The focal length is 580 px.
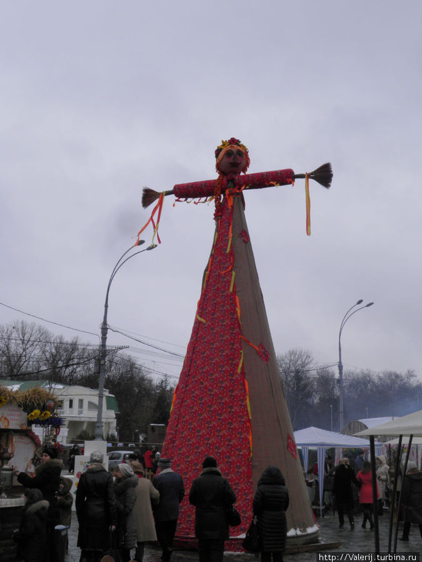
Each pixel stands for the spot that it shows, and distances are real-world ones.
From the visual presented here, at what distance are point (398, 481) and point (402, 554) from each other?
5164 millimetres

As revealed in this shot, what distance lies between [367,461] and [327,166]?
6.83 m

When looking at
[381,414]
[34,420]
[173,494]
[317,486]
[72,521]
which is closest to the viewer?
[173,494]

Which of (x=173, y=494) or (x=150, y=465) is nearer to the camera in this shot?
(x=173, y=494)

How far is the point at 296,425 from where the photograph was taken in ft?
202

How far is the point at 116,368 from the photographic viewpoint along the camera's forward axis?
63938mm

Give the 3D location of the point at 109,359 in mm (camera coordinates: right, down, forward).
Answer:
(-10341, 7962, 58938)

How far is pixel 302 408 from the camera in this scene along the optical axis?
2542 inches

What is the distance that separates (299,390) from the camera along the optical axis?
60281 mm

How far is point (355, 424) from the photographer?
22516mm

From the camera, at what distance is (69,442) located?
47062 mm

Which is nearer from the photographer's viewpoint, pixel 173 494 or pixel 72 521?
pixel 173 494

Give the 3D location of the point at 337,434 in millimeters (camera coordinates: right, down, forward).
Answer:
(3735, 4536, 17094)

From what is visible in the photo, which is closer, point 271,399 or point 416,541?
point 271,399

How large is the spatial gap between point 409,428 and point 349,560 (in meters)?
2.30

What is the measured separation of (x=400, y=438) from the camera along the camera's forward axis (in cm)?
734

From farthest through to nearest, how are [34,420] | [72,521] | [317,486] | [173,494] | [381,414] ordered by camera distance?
[381,414], [317,486], [72,521], [34,420], [173,494]

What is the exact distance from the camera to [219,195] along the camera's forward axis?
986cm

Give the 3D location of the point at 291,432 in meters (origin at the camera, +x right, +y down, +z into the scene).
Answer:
(1.20, 2.28, 8.73)

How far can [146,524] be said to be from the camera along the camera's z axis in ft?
23.3

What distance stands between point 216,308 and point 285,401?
178 centimetres

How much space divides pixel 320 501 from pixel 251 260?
8.42 meters

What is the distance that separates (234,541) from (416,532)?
589 centimetres
